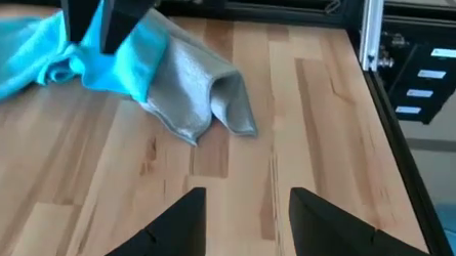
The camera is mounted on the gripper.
[request] Which sits nearest the claw tips: the grey towel at (196, 92) or the blue towel at (9, 52)?
[reply] grey towel
